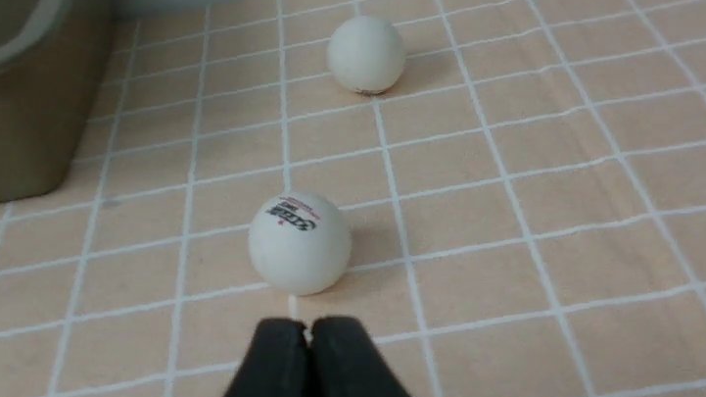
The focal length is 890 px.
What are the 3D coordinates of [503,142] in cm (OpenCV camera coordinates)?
(6.8, -2.5, 40.6)

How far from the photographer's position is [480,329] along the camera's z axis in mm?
323

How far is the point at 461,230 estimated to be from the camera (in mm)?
365

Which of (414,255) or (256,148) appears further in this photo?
(256,148)

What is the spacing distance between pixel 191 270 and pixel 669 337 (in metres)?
0.19

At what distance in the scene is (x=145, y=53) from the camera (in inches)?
21.30

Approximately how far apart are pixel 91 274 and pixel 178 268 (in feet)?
0.14

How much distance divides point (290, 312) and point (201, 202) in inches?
3.57

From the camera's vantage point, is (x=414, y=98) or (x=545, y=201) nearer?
(x=545, y=201)

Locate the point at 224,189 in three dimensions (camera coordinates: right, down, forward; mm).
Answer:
(-61, -4, 417)

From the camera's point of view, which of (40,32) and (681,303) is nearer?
(681,303)

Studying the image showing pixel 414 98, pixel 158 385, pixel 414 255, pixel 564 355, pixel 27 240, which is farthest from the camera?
pixel 414 98

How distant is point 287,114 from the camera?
1.504ft

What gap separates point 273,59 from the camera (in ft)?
1.66

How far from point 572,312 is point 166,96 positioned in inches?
10.56

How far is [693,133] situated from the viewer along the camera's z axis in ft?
1.27

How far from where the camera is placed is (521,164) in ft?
1.29

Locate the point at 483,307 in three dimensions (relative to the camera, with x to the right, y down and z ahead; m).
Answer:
(0.047, 0.039, 0.331)

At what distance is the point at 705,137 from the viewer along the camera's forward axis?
38.5 cm

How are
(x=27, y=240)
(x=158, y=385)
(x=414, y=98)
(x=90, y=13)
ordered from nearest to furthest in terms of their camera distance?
(x=158, y=385), (x=27, y=240), (x=414, y=98), (x=90, y=13)

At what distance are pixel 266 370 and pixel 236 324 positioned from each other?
0.825 feet

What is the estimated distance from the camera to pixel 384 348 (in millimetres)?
324

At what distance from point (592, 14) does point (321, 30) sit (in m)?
0.15
